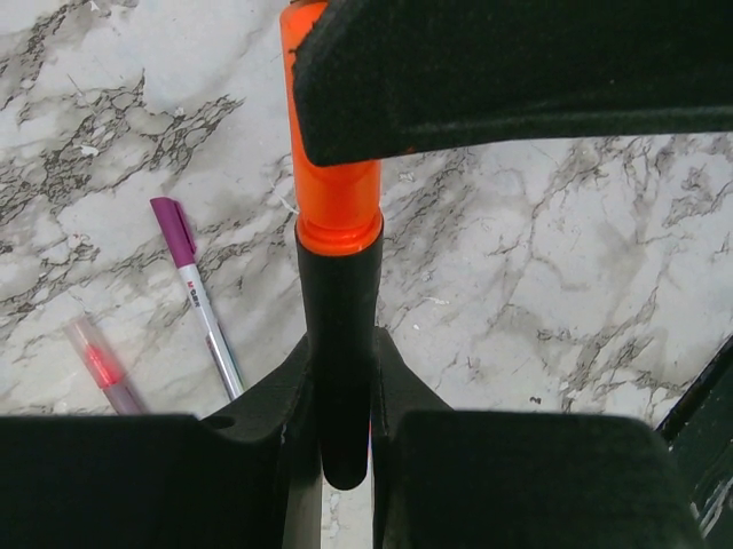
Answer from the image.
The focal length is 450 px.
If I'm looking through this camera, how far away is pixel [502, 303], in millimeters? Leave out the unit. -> 319
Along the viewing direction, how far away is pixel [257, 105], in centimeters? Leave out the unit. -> 28.1
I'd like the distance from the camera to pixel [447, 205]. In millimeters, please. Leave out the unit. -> 313
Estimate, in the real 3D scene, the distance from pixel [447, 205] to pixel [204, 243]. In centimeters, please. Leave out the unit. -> 16.2
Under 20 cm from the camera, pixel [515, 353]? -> Nope
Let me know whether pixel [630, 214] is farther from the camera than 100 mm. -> Yep
